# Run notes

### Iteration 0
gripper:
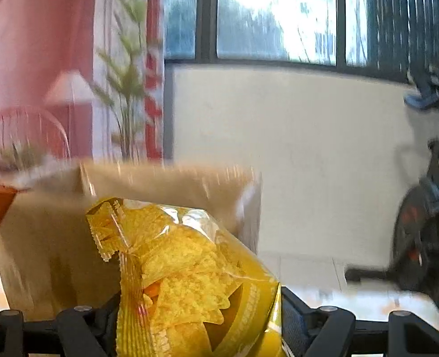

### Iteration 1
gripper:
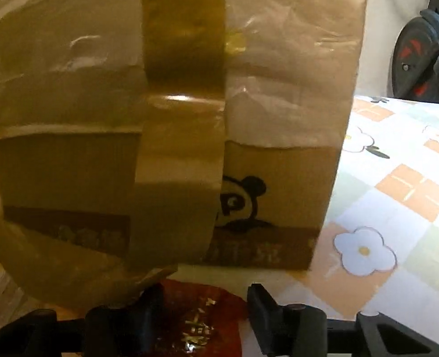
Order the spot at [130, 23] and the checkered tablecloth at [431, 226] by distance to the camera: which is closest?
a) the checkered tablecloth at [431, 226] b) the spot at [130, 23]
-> b
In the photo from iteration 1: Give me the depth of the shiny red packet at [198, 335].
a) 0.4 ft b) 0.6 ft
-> a
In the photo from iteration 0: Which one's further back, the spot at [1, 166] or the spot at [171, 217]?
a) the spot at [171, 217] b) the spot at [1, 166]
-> b
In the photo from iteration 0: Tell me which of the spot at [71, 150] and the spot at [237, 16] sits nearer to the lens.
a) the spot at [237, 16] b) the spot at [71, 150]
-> b
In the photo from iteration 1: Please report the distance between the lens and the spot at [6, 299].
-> 0.5 ft
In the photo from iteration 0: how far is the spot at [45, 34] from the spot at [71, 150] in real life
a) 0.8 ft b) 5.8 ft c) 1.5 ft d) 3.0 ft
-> c
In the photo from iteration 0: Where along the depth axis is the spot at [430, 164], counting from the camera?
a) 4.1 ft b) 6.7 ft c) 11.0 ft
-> a
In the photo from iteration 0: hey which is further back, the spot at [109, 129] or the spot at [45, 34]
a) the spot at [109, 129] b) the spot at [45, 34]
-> a
